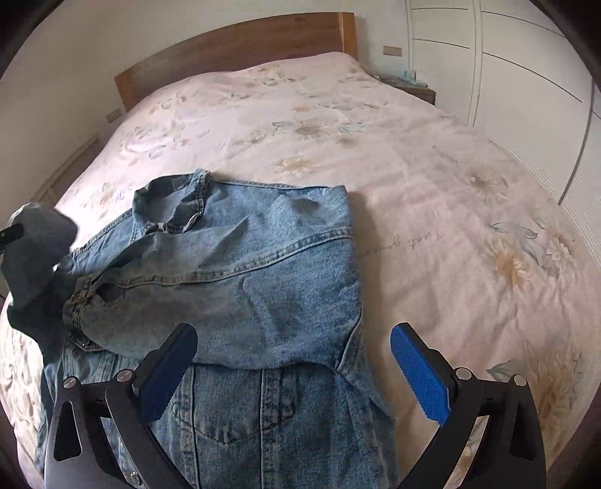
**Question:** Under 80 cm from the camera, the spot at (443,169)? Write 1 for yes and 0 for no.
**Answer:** 1

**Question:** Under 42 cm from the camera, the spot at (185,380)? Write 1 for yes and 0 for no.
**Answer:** 1

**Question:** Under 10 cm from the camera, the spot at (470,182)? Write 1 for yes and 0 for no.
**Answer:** 0

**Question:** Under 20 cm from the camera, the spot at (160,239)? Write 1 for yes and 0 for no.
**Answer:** 0

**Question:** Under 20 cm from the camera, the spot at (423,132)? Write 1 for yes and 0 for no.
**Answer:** 0

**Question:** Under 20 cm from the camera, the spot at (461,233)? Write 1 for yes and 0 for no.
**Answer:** 0

